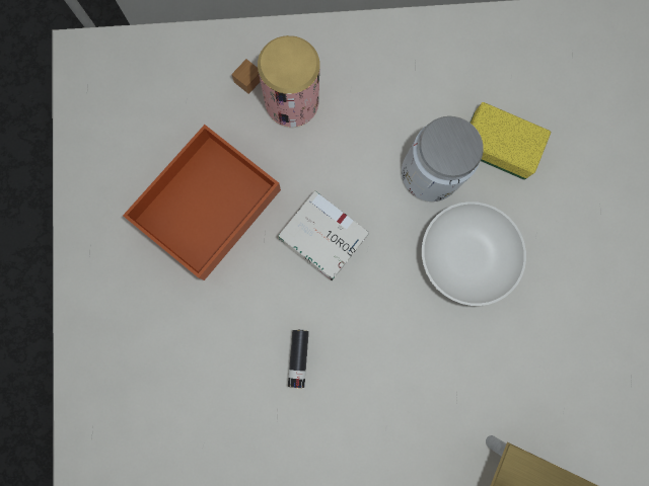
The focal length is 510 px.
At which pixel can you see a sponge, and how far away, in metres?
[509,141], 0.674 metres

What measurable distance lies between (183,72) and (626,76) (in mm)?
628

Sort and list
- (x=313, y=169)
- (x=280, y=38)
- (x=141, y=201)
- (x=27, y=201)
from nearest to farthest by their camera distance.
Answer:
(x=280, y=38) → (x=141, y=201) → (x=313, y=169) → (x=27, y=201)

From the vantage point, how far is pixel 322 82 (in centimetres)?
71.7

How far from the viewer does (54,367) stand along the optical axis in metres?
0.645

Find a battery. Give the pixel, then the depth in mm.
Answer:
(298, 358), 633 mm

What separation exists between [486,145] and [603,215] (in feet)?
0.629

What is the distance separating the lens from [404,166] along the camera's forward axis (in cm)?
67.2

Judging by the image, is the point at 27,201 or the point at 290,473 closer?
the point at 290,473

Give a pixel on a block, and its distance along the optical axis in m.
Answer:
(246, 76), 0.690 m

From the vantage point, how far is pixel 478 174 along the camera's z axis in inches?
27.57

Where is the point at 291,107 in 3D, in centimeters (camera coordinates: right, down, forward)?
(-4.1, -16.9, 63.9)

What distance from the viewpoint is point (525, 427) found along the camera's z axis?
0.647 meters

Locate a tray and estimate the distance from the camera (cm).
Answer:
(203, 201), 68.1 cm

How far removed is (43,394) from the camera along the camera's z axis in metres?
1.506

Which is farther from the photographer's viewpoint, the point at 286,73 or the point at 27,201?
the point at 27,201

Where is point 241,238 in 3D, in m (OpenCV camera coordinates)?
(-0.109, -0.006, 0.677)

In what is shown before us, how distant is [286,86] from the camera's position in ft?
1.958

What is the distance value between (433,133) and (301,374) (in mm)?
331

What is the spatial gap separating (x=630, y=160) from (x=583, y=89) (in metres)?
0.119

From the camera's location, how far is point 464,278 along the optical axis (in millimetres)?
672
